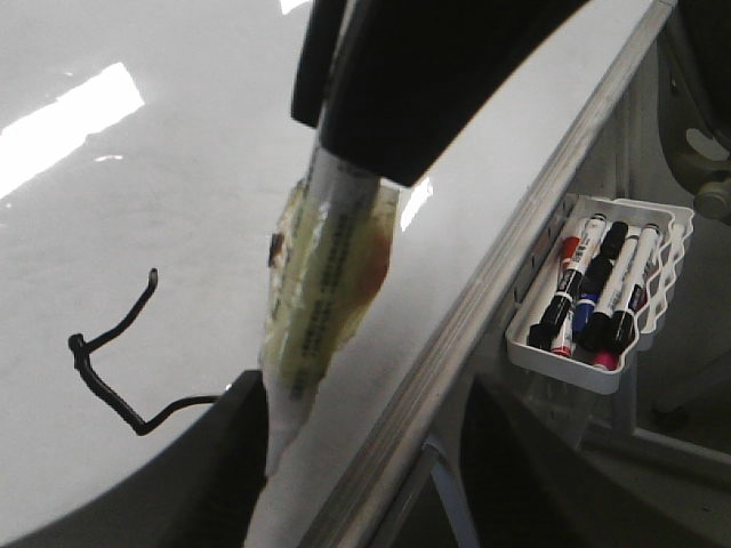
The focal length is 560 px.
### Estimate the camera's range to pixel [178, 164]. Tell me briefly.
23.2 centimeters.

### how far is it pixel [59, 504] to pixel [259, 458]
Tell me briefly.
Roughly 10.7 centimeters.

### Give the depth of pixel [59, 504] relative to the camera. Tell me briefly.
Approximately 17.4 centimeters.

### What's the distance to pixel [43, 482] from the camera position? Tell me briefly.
Approximately 17.4 centimeters.

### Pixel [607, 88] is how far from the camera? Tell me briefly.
Roughly 39.0 centimeters from the viewpoint.

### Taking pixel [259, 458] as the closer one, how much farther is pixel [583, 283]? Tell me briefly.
About 36.5 centimeters further away.

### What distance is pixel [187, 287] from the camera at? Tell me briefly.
21.6 centimeters from the camera.

